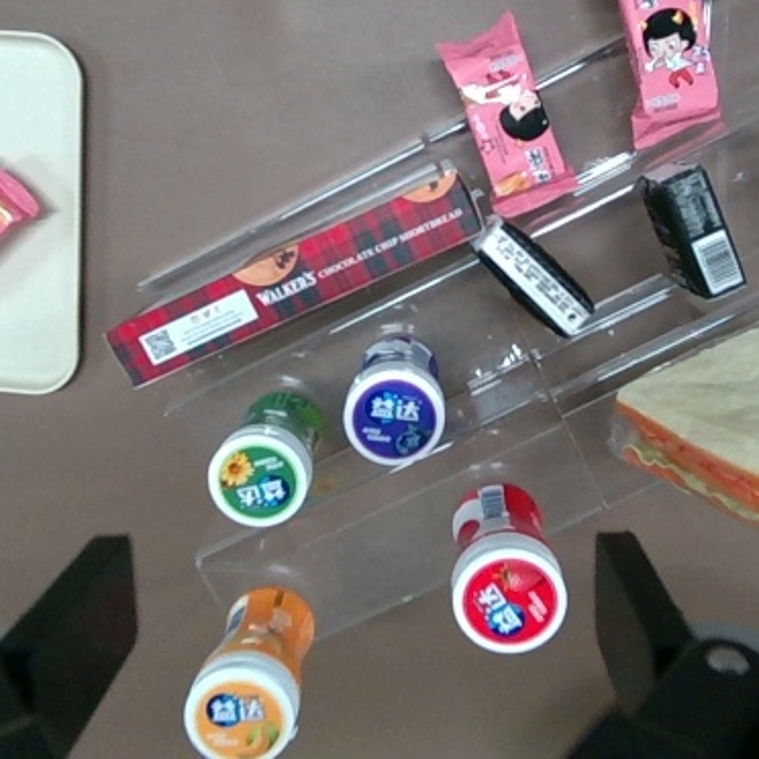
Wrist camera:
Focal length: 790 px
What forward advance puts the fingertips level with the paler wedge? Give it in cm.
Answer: Looks like 21.2 cm.
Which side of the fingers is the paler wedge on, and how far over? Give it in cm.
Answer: Roughly 16.6 cm right.
